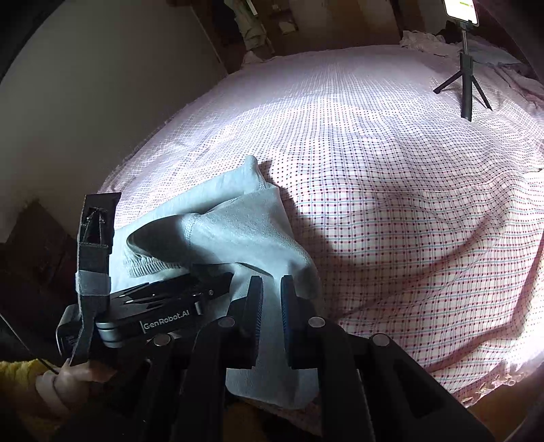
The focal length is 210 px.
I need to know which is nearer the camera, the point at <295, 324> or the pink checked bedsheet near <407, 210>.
the point at <295, 324>
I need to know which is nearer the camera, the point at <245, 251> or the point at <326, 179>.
the point at <245, 251>
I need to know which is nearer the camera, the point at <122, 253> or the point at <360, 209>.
the point at <360, 209>
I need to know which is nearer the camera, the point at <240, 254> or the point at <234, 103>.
the point at <240, 254>
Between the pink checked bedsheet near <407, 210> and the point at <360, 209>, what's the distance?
1.8 in
